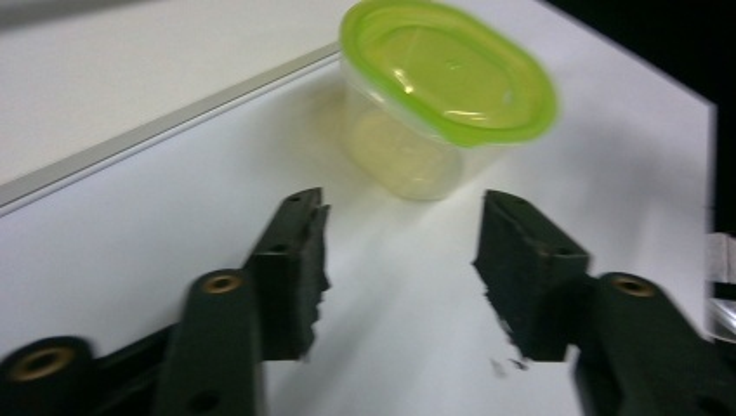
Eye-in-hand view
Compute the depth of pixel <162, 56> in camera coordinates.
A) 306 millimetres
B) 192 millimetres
B) 192 millimetres
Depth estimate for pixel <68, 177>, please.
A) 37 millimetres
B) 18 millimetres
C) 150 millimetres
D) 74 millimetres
C) 150 millimetres
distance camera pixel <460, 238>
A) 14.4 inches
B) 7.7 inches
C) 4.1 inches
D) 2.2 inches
B) 7.7 inches
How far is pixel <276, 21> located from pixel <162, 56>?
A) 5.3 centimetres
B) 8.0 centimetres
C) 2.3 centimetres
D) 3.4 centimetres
B) 8.0 centimetres
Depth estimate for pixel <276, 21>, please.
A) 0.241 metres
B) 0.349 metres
A) 0.241 metres
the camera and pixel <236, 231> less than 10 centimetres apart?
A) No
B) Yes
A) No
